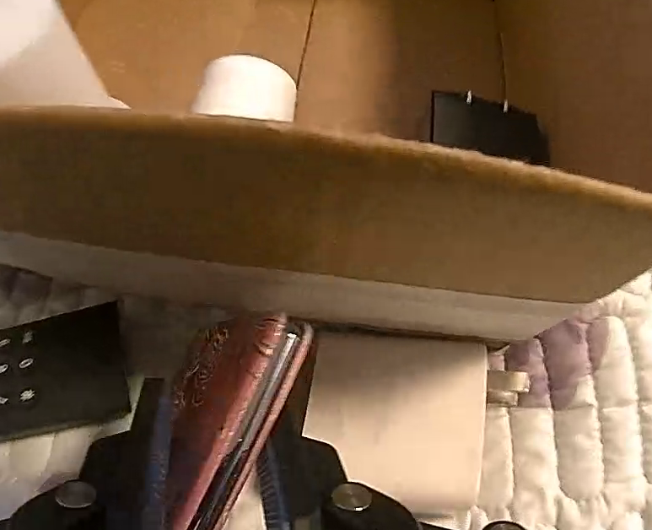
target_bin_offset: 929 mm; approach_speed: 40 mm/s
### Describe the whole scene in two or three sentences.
A gripper holds a reddish, book-like item in front of an open cardboard box that has a white object and a black object inside. The box rests on a quilted white cover with purple patches. A flat black item with white markings and a pale rectangular object lie beside the gripper.

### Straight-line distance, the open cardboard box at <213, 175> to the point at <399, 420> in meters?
About 0.088 m.

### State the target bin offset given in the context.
929 mm

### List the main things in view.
Cardboard box, white object, black objects, reddish book-like item, pale rectangular object, quilted cover, gripper

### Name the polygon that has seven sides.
Heptagon

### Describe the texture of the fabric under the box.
Quilted and puffy

